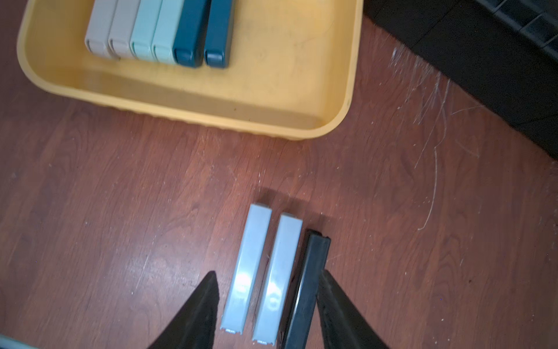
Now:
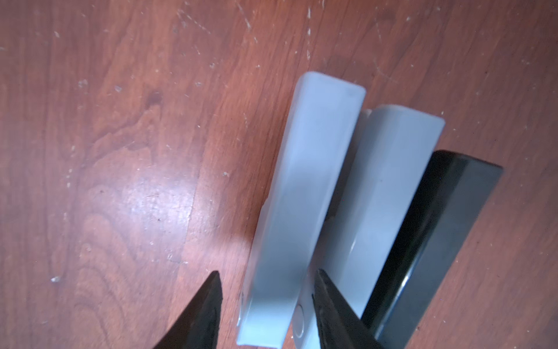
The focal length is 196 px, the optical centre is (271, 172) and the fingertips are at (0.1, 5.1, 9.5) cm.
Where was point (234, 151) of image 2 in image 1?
[227, 229]
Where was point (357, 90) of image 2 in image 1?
[268, 211]
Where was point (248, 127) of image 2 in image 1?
[233, 218]
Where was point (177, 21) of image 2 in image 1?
[209, 178]
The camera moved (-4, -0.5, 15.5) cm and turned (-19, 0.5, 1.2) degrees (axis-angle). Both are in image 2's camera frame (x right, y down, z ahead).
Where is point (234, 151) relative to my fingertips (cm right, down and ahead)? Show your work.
In image 1: (227, 229)
Lens distortion: small, but non-square pixels can throw off triangulation
Depth by eye ≈ 11.5 cm
Right of the camera = (x − centre x) × depth ÷ focal length = (234 − 271) × 11.5 ÷ 196 = -2.2 cm
Down from the camera = (y − centre y) × depth ÷ focal length = (151 − 172) × 11.5 ÷ 196 = -1.2 cm
From the fingertips = (right, down, depth) − fingertips = (-2.2, -1.2, 11.5) − (0.1, 5.1, 9.5) = (-2.3, -6.3, 2.0) cm
Would the fingertips close on that exact spot? no
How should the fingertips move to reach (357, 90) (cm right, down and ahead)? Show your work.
In image 1: (268, 211)
Lens distortion: small
With the camera's turn undone = (268, 211) rotated by (19, -0.5, -1.2) degrees = (266, 145)
Shift in x = 266 − 357 = -91 px
Pixels from centre = 266 − 271 = -5 px
Depth = (focal length × move right − pixels from centre × move ahead) ÷ shift = (196 × (-4) − (-5) × 15.5) ÷ (-91) = (-784 − (-77.5)) ÷ (-91) = -706.5 ÷ (-91) = 7.8 cm
Right of the camera ≈ 3.4 cm
Down from the camera ≈ -3.0 cm
From the fingertips = (right, down, depth) − fingertips = (3.4, -3.0, 7.8) − (0.1, 5.1, 9.5) = (3.3, -8.1, -1.7) cm
Would the fingertips close on that exact spot? no
